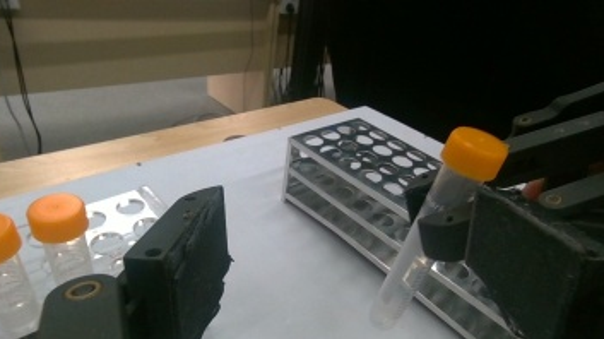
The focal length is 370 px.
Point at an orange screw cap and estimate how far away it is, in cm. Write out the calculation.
Pixel: (474, 151)
Edge pixels: (447, 140), (499, 166)
Apparent size = sqrt((499 - 447)^2 + (166 - 140)^2) = 58 px
Actual size: about 2.0 cm
Depth = focal length * actual size / apparent size = 370 * 2.0 / 58 = 12.8 cm
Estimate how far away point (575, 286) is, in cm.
6.4
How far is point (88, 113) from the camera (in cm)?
188.6
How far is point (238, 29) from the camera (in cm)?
159.9
